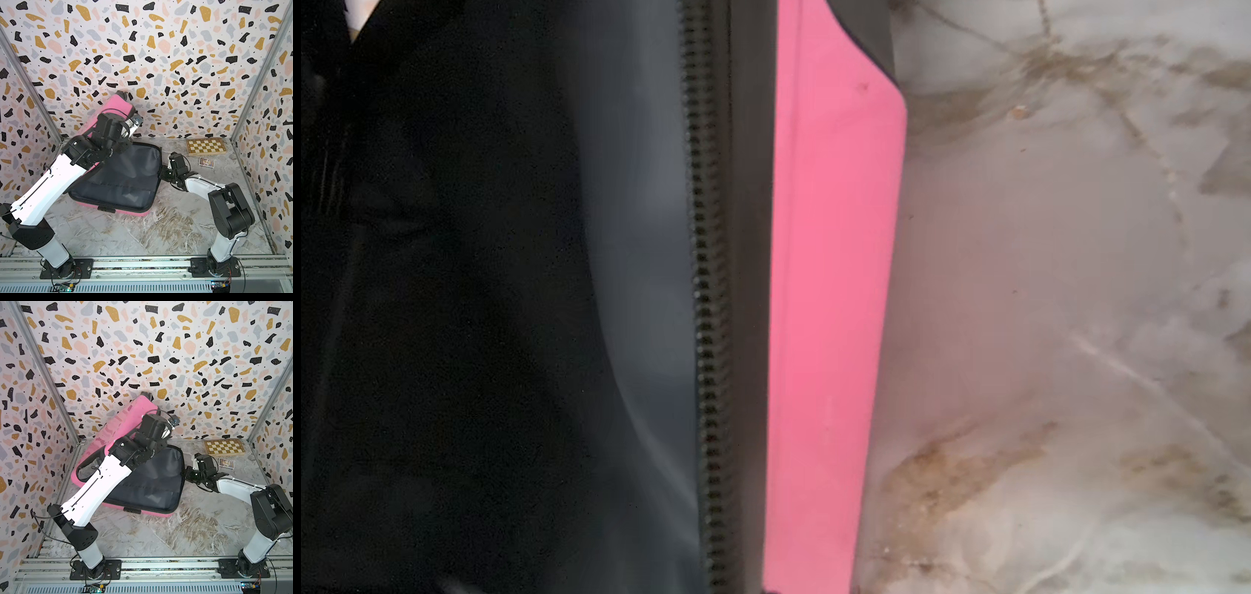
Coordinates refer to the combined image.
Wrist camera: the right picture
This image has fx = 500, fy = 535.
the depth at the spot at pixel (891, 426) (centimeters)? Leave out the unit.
17.4
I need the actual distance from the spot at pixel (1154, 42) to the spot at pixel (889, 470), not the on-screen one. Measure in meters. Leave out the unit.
0.137
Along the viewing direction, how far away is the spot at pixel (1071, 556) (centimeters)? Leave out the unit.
13.8
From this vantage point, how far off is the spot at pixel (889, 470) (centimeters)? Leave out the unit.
17.1
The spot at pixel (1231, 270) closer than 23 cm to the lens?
yes
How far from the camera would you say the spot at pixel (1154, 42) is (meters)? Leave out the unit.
0.150
